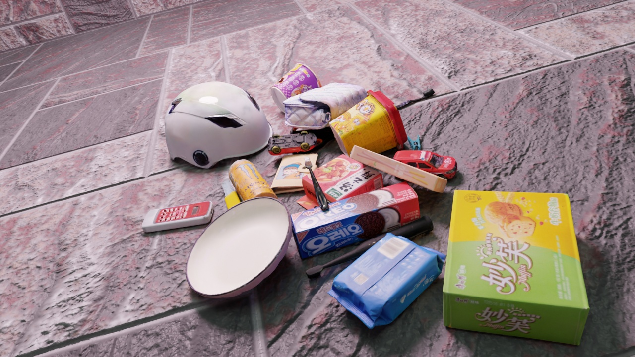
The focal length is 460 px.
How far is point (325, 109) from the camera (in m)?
1.005
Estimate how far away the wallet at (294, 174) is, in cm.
92.0
